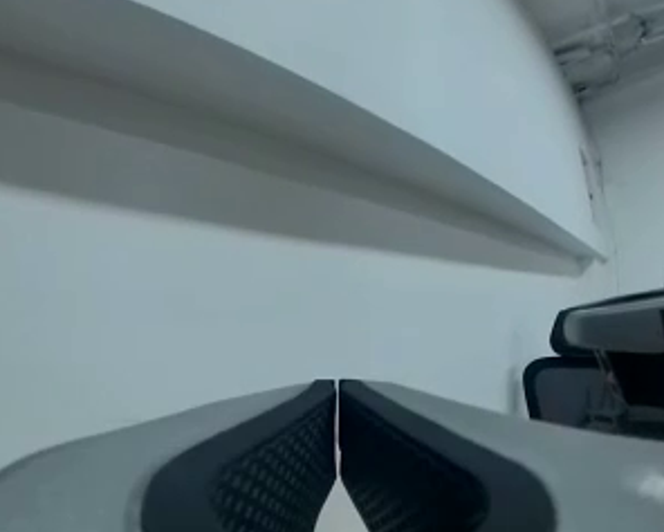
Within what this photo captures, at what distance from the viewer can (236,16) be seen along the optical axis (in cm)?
29.2

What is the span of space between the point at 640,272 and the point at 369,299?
2.833 m

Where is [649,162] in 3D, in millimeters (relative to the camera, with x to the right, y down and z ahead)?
(2583, -754, 2034)

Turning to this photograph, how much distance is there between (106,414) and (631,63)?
358.4 centimetres

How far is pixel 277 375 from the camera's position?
488mm

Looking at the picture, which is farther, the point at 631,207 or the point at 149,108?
the point at 631,207

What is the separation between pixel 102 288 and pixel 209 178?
0.197m

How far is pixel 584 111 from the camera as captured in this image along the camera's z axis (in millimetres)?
2378

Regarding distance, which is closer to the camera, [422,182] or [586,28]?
[422,182]

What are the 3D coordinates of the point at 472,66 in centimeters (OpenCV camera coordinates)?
(34.6, -48.4, 70.1)

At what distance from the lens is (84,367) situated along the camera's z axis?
13.04 inches

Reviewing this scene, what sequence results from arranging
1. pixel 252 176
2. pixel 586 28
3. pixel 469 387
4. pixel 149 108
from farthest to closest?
pixel 586 28
pixel 469 387
pixel 252 176
pixel 149 108

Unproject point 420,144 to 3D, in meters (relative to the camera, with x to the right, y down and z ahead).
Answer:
(0.142, -0.192, 0.504)

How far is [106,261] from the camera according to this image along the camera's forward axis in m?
0.354

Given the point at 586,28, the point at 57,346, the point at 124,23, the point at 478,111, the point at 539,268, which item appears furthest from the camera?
the point at 586,28

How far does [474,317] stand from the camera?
2.896 ft

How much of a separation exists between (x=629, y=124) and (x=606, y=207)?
0.752 m

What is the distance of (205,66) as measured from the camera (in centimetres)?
32.3

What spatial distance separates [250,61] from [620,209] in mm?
3134

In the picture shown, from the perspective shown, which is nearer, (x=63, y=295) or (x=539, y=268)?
(x=63, y=295)

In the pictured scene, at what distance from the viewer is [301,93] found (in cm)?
37.6

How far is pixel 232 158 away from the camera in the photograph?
1.514 feet

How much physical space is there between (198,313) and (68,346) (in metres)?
0.157
